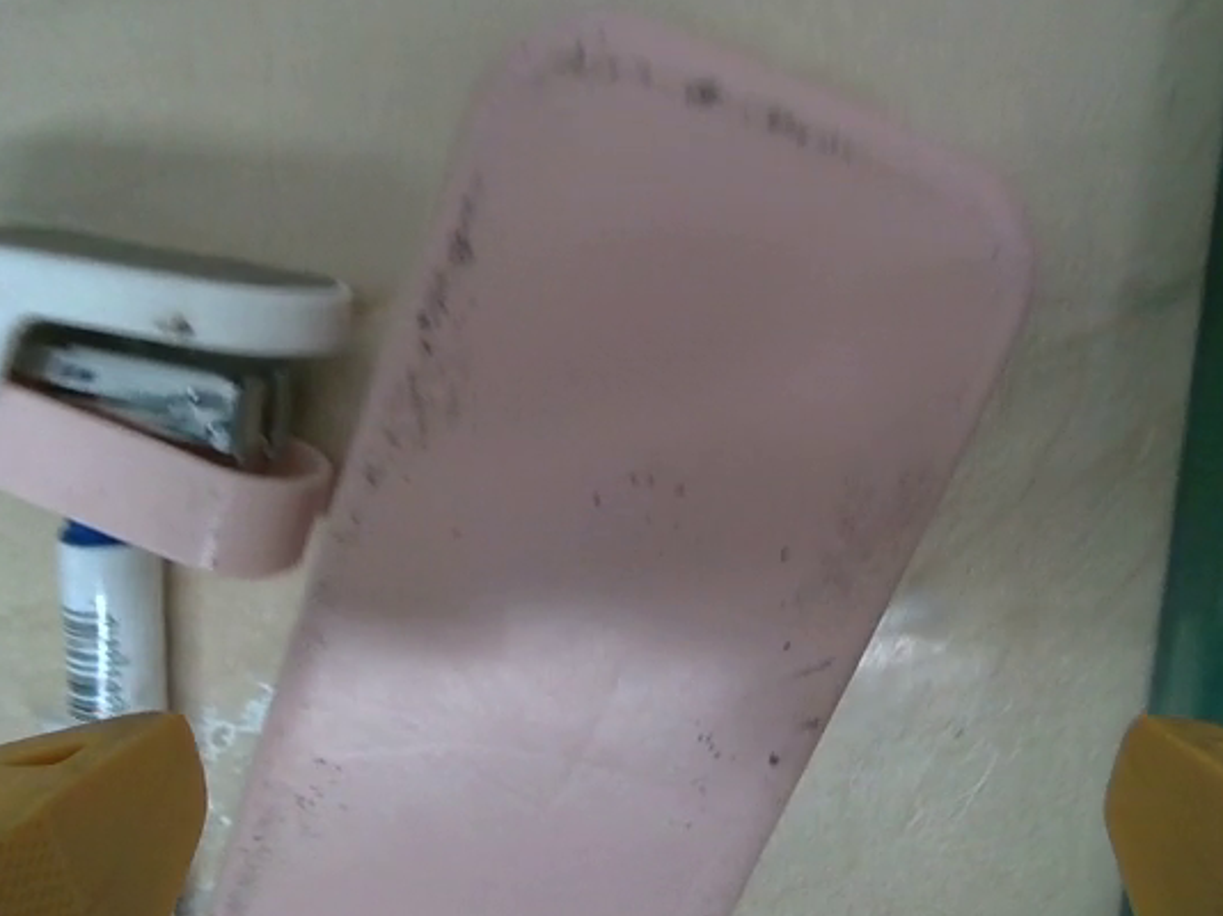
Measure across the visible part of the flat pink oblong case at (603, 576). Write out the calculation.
Real span ≈ 6.7 cm
Opposite edges: (344, 477), (852, 672)
Span in pixels = √((852 − 344)² + (672 − 477)²) = 544 px
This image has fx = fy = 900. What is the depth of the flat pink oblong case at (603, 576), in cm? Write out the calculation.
Distance = focal length × real span / span in pixels = 900 × 6.7 / 544 = 11.1 cm
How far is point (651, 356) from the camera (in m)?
0.103
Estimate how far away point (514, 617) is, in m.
0.112
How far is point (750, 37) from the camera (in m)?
0.124
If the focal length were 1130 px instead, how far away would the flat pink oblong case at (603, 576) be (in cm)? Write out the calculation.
Distance = focal length × real span / span in pixels = 1130 × 6.7 / 544 = 13.9 cm
